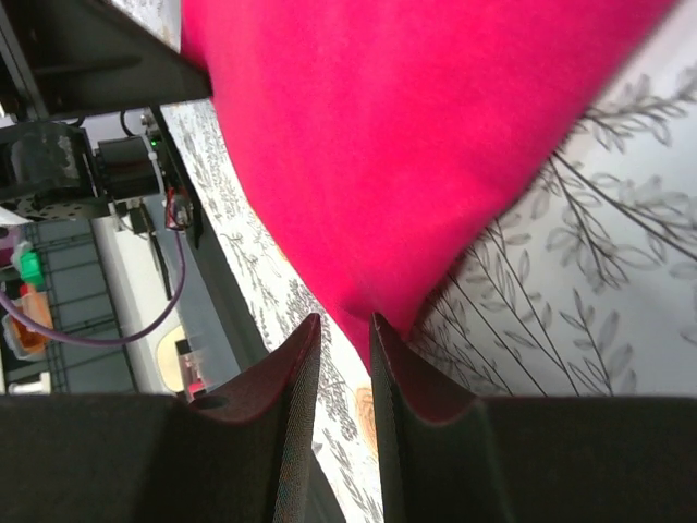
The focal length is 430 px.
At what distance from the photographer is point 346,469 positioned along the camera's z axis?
227 millimetres

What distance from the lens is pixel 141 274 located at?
2.509 metres

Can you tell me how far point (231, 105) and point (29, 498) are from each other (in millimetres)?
193

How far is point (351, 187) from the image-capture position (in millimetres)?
132

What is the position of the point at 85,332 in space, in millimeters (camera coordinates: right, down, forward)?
(-1473, 372, 2370)

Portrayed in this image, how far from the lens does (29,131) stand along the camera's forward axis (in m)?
0.365

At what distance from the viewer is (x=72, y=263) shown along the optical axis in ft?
8.107

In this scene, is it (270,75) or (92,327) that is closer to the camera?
(270,75)

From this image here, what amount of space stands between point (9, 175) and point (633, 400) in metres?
0.451

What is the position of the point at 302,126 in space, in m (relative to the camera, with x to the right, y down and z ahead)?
(-0.016, -0.048, 0.148)

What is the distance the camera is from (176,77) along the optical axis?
22.2 cm

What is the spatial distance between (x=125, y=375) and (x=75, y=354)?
318mm

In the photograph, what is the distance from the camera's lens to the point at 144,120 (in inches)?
19.24

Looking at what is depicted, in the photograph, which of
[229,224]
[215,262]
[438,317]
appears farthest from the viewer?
[215,262]

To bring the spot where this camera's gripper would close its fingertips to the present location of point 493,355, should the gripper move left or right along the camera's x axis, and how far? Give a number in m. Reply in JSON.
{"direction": "right", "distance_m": 0.038}

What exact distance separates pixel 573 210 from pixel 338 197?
0.250 feet

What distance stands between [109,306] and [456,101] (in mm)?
2761

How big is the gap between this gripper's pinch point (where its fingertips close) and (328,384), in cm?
8.0

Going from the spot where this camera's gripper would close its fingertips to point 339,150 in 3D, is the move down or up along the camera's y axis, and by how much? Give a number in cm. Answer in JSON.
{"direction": "up", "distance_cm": 5.5}

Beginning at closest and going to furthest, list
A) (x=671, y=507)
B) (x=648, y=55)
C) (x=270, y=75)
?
(x=671, y=507) < (x=648, y=55) < (x=270, y=75)

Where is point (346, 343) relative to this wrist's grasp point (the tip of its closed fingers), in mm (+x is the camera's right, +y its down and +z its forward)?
(1, 14, 35)

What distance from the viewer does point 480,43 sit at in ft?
0.265

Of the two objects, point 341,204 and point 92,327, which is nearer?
point 341,204

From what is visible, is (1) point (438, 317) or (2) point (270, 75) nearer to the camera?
(1) point (438, 317)

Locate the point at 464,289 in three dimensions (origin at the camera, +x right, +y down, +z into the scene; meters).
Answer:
(0.030, 0.006, 0.112)

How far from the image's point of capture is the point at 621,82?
6.8cm

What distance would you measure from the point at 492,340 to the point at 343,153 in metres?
0.069
